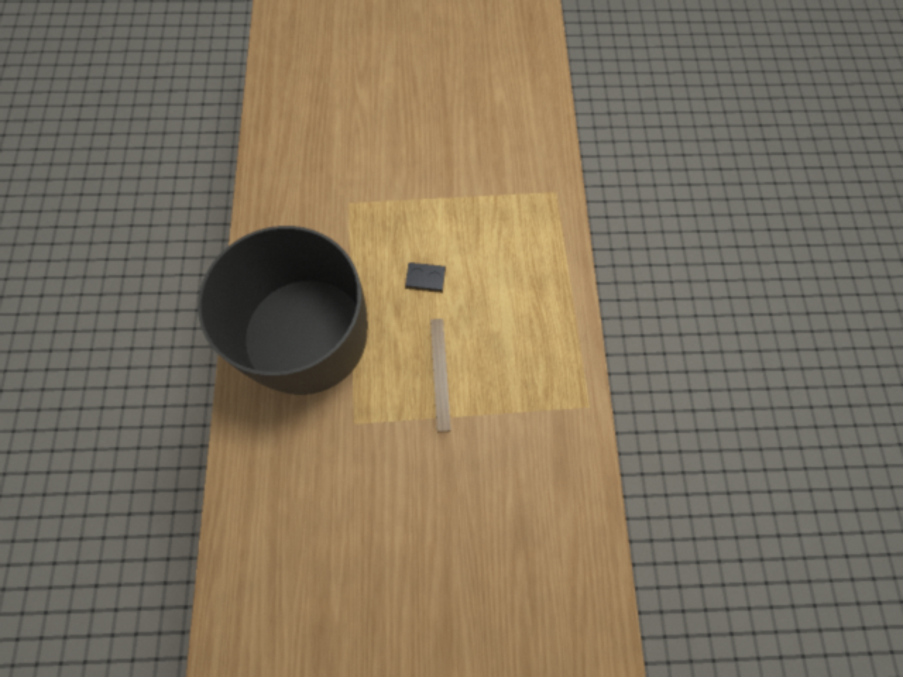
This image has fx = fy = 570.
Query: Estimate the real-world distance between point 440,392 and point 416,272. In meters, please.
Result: 0.217 metres
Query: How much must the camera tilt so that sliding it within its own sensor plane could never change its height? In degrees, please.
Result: 19°
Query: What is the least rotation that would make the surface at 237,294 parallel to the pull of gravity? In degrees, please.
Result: 4°
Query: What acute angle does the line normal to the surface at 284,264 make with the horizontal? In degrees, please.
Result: 5°
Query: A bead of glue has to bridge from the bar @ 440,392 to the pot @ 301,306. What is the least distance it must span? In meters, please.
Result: 0.104 metres
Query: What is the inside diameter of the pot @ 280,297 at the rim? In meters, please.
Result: 0.218 metres
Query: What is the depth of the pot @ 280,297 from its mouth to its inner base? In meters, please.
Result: 0.164 metres
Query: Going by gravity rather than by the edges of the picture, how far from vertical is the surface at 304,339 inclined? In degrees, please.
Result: 90°
